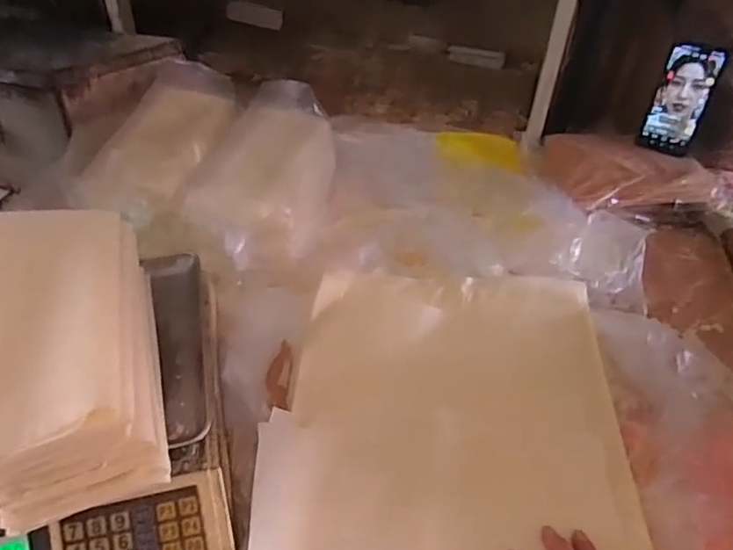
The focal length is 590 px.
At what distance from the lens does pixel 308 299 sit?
69.9 cm

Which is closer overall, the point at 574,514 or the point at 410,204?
the point at 574,514

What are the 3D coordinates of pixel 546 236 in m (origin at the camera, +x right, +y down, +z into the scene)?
(0.233, -0.050, 0.763)

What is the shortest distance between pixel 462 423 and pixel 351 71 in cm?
86.2

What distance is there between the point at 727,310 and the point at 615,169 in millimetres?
258

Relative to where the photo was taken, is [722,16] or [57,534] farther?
[722,16]

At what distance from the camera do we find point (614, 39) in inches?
44.79

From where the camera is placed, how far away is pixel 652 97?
35.04 inches

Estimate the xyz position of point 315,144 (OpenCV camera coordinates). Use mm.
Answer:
(-69, -177, 800)

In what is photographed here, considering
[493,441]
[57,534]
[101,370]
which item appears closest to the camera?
[101,370]

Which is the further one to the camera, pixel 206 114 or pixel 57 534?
pixel 206 114

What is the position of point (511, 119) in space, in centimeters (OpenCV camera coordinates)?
(26.7, -28.8, 108.5)

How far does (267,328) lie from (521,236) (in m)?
0.346

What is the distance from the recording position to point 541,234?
30.18 inches

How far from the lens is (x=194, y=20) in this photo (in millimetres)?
1367

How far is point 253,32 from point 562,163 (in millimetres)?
836

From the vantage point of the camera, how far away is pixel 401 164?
91.4 cm

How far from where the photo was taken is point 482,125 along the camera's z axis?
3.547 feet

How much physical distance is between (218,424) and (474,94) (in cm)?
87.4

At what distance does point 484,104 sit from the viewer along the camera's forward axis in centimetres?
113.0

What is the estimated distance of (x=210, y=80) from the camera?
884 mm

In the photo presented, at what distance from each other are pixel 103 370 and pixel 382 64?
3.284 ft

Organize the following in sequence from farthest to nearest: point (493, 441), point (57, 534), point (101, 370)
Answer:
point (493, 441), point (57, 534), point (101, 370)
